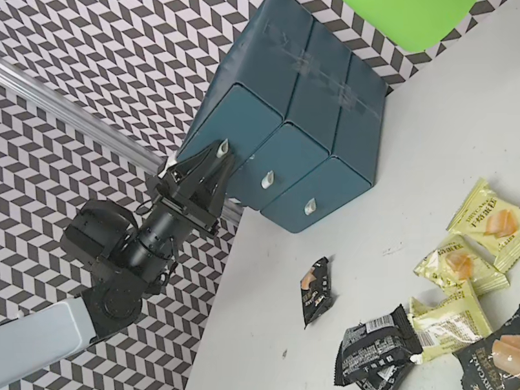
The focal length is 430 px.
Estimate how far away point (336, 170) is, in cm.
55.8
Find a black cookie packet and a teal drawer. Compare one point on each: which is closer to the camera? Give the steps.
Black cookie packet: pixel (378, 345), depth ≈ 38.3 cm
Teal drawer: pixel (288, 156), depth ≈ 56.5 cm
Compare the depths: 38.3 < 56.5
Closer to the camera: black cookie packet
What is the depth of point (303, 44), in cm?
59.4
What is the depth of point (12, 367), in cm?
46.0
